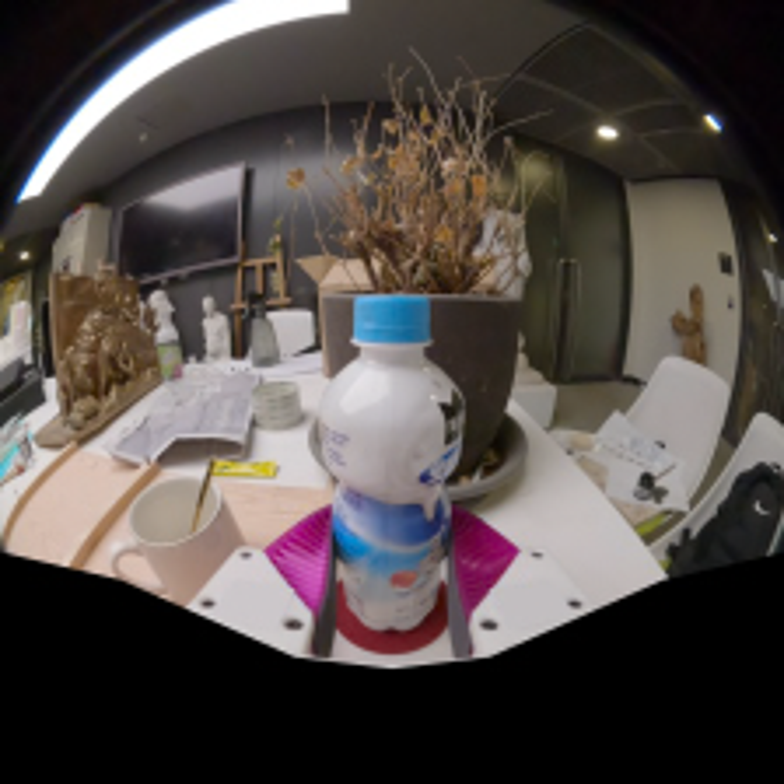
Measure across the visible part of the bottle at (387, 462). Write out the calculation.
Real size ≈ 4.5 cm
Opposite edges: (327, 462), (456, 462)
Size in the image = 456 − 327 = 129 px
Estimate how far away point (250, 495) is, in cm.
30.0
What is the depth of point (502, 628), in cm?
5.7
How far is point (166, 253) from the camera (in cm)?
189.1
